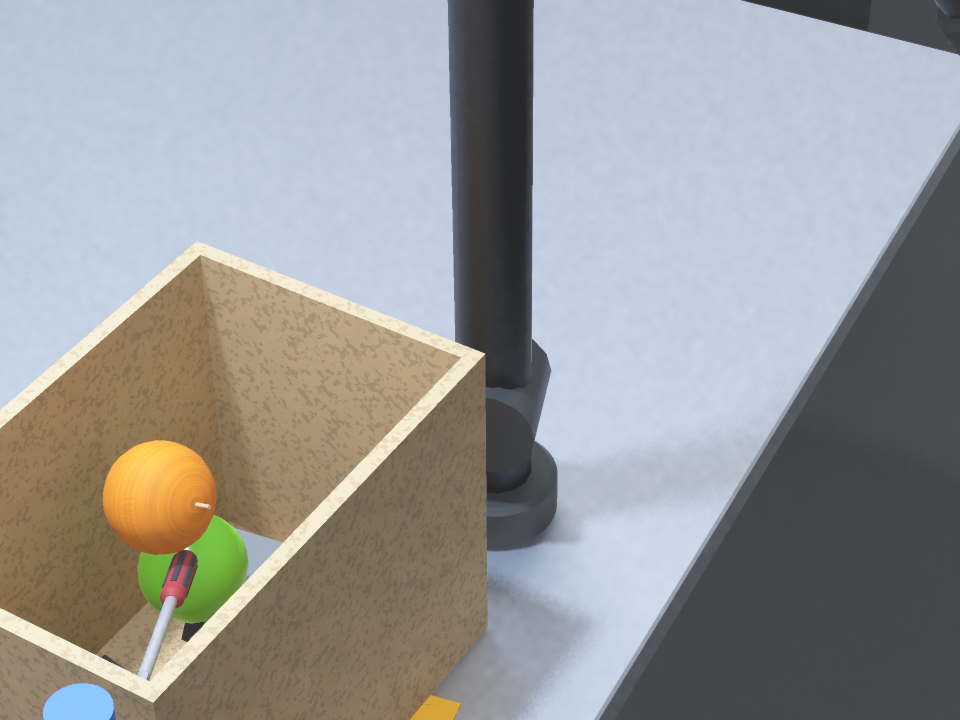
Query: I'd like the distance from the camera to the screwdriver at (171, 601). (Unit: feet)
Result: 4.1 feet
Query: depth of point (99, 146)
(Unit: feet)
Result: 6.0 feet
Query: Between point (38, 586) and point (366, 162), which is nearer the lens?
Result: point (38, 586)
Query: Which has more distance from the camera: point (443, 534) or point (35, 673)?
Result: point (443, 534)
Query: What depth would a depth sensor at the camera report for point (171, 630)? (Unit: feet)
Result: 4.7 feet
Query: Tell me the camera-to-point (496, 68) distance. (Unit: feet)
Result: 4.2 feet
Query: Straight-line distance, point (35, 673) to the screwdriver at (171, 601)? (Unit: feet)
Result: 0.4 feet
